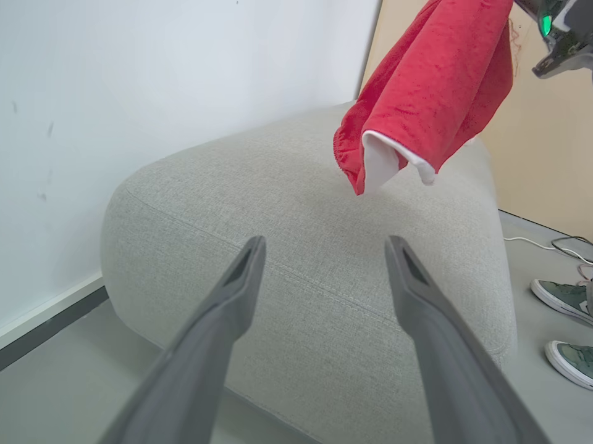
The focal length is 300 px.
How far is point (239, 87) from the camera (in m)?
0.708
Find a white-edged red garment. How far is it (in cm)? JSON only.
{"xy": [428, 92], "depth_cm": 23.1}
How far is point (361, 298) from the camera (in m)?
0.312
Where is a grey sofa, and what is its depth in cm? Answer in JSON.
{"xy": [311, 246], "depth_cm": 33.8}
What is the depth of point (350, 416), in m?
0.330
